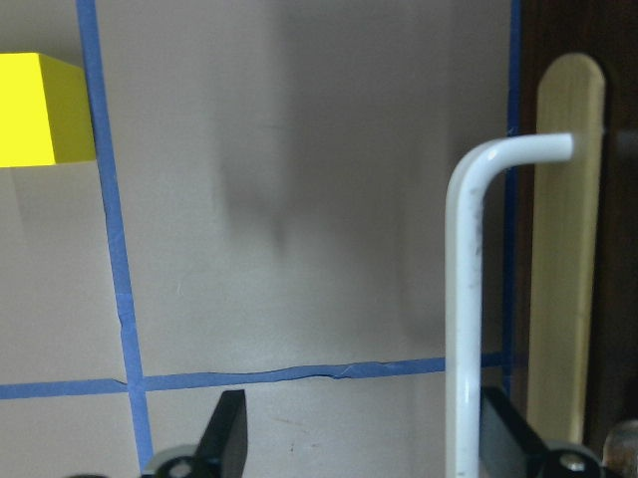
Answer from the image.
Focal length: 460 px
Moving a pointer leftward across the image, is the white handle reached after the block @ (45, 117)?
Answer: no
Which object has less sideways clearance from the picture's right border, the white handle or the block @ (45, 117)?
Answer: the white handle
